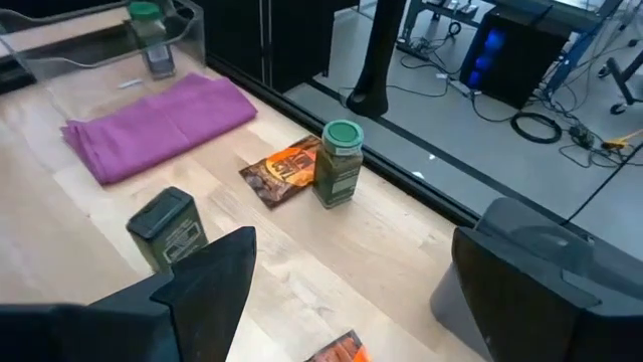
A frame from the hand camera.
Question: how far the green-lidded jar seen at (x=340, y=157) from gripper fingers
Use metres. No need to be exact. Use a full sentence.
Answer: Distance from the claw tips to the green-lidded jar seen at (x=340, y=157) is estimated at 0.25 m.

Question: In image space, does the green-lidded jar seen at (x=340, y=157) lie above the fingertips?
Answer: Yes.

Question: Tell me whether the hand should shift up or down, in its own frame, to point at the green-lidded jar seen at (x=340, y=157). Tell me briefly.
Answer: It's down.

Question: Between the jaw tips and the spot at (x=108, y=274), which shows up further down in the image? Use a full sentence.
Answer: The spot at (x=108, y=274) is further down in the image.

